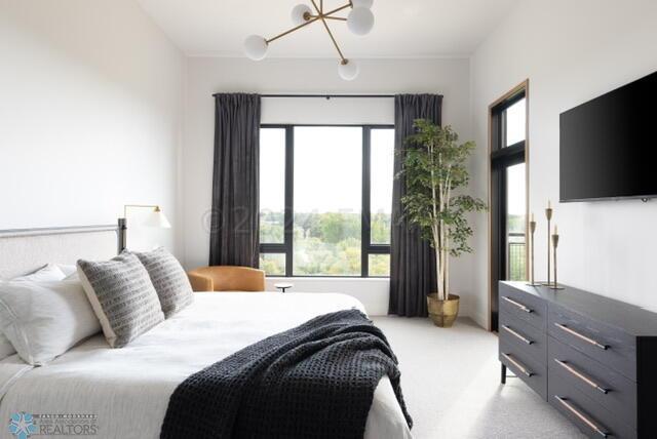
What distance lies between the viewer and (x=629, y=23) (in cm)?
212

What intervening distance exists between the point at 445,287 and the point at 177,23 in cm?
395

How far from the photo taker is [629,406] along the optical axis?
5.22 feet

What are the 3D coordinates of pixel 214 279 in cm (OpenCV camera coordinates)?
(-124, 65, 407)

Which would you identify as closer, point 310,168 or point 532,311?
point 532,311

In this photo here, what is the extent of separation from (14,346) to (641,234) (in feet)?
10.1

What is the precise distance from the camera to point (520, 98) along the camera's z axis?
359 cm

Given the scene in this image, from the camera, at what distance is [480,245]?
4258 millimetres

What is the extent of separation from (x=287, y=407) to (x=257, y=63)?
415 centimetres

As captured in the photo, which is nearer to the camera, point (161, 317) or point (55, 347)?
point (55, 347)

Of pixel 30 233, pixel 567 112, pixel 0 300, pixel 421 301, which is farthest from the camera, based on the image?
pixel 421 301

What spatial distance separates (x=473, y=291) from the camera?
444 cm

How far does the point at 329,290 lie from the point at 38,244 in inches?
119

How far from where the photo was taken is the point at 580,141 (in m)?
2.46

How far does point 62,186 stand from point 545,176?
3.48 metres

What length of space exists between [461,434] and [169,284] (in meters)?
1.96

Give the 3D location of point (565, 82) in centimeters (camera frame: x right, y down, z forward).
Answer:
(171, -99, 271)

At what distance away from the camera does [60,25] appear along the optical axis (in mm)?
2361

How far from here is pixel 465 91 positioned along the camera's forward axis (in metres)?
4.52

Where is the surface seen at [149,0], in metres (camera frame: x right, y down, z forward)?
(-1.60, -1.96, 3.35)

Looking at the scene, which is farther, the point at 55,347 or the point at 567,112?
the point at 567,112

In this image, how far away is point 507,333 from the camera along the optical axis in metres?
2.71

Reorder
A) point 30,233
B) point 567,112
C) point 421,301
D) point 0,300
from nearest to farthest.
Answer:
point 0,300, point 30,233, point 567,112, point 421,301
